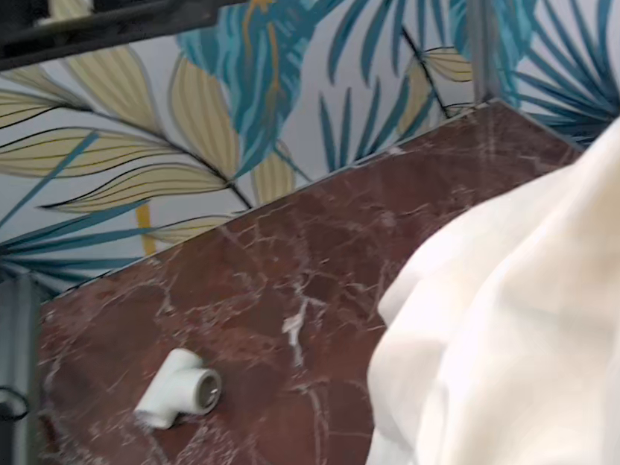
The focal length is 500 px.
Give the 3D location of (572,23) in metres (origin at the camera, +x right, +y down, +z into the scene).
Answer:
(0.356, -0.269, 0.616)

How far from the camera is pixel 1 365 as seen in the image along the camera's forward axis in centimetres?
67.1

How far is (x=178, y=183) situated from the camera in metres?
0.790

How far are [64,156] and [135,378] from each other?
0.949 feet

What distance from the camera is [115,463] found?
1.740 feet

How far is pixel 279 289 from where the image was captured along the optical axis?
631mm

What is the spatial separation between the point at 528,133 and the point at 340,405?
48.4cm

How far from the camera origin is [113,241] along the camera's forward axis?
2.640ft

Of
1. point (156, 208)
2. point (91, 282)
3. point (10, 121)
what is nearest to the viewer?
point (10, 121)

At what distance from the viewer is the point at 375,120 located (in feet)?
2.759

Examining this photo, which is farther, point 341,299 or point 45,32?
point 341,299

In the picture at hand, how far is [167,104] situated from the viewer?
73.0cm

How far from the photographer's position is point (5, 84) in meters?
0.671

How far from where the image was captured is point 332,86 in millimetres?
788

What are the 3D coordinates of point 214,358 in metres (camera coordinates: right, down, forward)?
(-0.091, 0.124, 0.584)

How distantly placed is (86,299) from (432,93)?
22.80 inches

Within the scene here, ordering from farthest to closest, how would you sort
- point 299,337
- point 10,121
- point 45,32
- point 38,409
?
point 10,121
point 38,409
point 299,337
point 45,32

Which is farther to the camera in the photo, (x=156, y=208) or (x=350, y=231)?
(x=156, y=208)

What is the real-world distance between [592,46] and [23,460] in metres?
0.761

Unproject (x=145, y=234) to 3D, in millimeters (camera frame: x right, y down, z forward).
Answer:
(-218, 1, 814)

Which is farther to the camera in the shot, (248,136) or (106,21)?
(248,136)

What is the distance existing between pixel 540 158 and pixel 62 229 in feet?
2.142

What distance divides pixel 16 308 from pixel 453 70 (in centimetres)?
69.5
